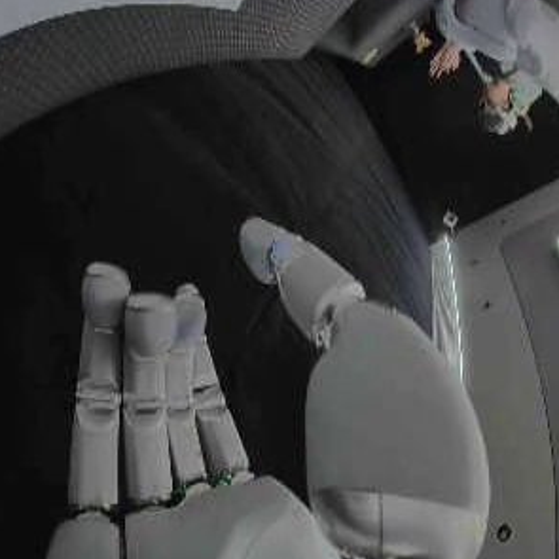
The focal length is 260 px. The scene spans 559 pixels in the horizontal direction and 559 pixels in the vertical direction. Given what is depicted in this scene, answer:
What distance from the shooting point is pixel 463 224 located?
2.717m

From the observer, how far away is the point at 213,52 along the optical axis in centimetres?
34.7

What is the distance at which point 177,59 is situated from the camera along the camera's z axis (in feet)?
0.972

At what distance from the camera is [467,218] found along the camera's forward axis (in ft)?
8.751
